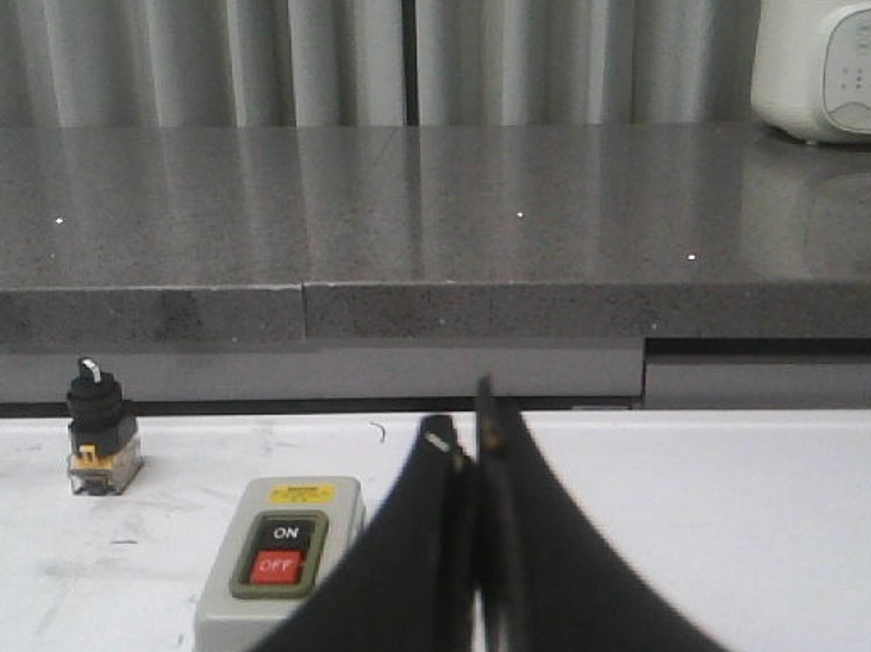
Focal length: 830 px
For pointing at the grey switch box near (x=280, y=569), the required shift in the wrist image is down.
From the lens, the grey switch box near (x=280, y=569) is about 34.1 centimetres away.
With respect to the fingers, the grey switch box near (x=280, y=569) is located on the left.
